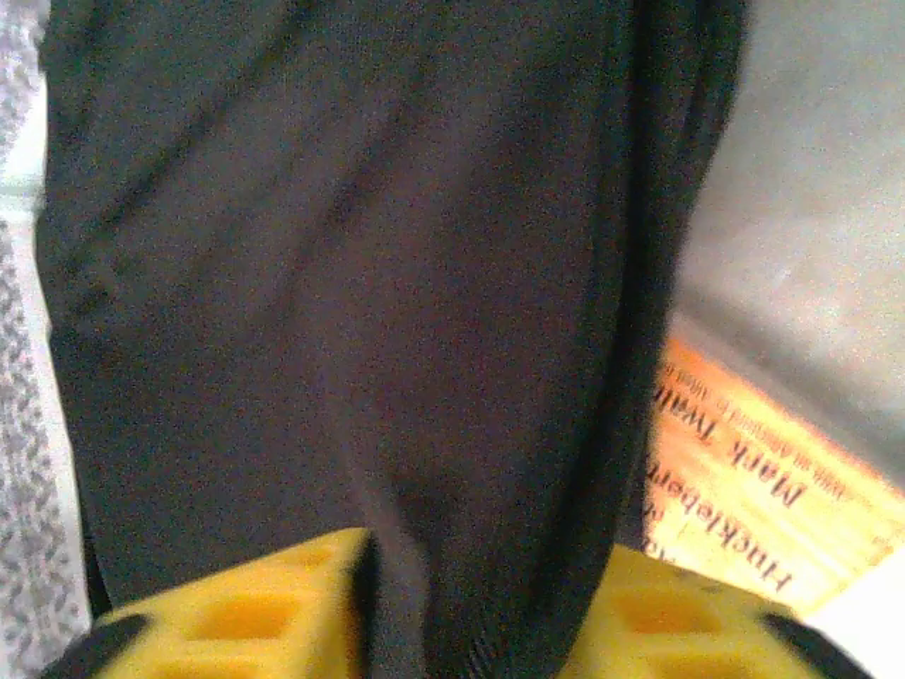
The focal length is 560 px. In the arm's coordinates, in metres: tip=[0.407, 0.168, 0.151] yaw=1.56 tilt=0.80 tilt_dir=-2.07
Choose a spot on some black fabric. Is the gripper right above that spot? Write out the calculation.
Black fabric: at (359, 244)
Where the gripper would land: (693, 424)
Offset right in the picture ≈ -0.120 m
Offset up in the picture ≈ 0.061 m
Picture right, in the arm's axes = (cos(yaw), sin(yaw)) = (cos(1.56), sin(1.56)) = (0.011, 1.000)
Picture up, in the arm's axes = (-sin(yaw), cos(yaw)) = (-1.000, 0.011)
Move = offset right × picture right + offset up × picture up = -0.120 × (0.011, 1.000) + 0.061 × (-1.000, 0.011) = (-0.062, -0.119) m
Goal = tip + move = (0.407, 0.168) + (-0.062, -0.119) = (0.345, 0.049) m
Length of the move = √((-0.062)² + (-0.119)²) = 0.134 m
Lined up (within 0.02 m)? 0.134 ≥ 0.02, so no
